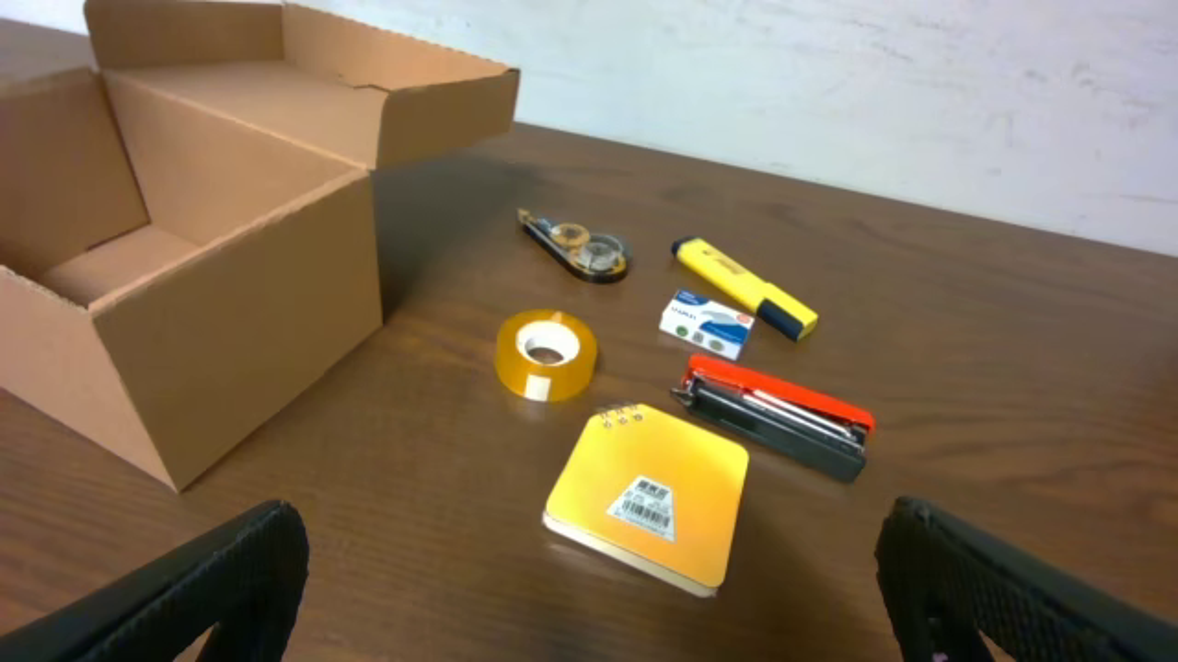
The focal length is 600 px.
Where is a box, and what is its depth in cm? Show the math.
Pixel: (705, 322)
Edge pixels: (667, 307), (747, 340)
Apparent size = √((747 − 667)² + (340 − 307)²) = 87 px
Actual size ≈ 5.3 cm
Distance from the camera = focal length × actual size ÷ apparent size = 600 × 5.3 ÷ 87 = 36.6 cm
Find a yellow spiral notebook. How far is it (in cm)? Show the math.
Pixel: (645, 499)
Edge pixels: (572, 454), (733, 527)
Apparent size = √((733 − 572)² + (527 − 454)²) = 177 px
Actual size ≈ 7.8 cm
Distance from the camera = focal length × actual size ÷ apparent size = 600 × 7.8 ÷ 177 = 26.4 cm
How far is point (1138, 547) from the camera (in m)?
0.30
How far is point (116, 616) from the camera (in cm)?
6.0
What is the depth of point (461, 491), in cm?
27.2
